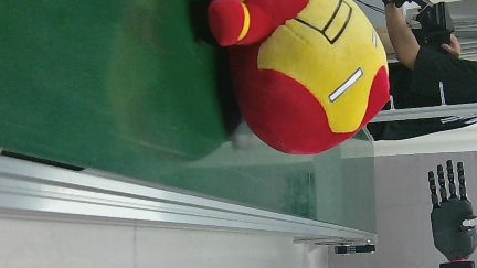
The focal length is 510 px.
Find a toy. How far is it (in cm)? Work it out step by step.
Location: (306, 52)
Edges: (228, 49), (352, 2)
Size in the image = sqrt((352 - 228)^2 + (49 - 2)^2) = 133 px
True size: about 10.1 cm
Distance = focal length * true size / size in the image = 510 * 10.1 / 133 = 38.7 cm
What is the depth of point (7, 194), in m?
0.18
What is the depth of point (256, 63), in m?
0.37
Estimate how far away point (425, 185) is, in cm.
168.5
